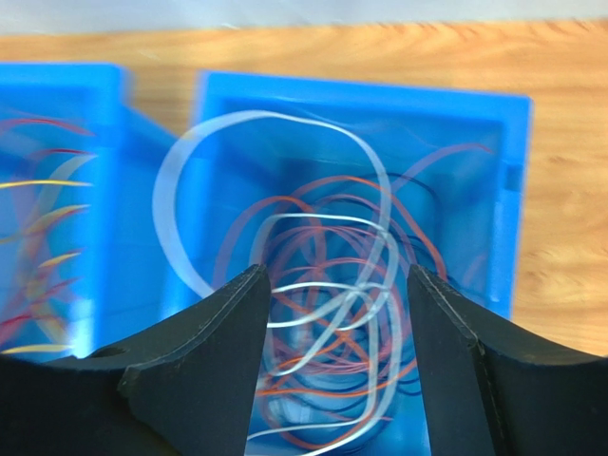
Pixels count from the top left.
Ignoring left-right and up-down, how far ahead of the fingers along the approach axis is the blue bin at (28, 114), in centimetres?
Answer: 12.6 cm
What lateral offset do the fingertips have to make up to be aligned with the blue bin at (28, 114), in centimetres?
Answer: 18.8 cm to the left
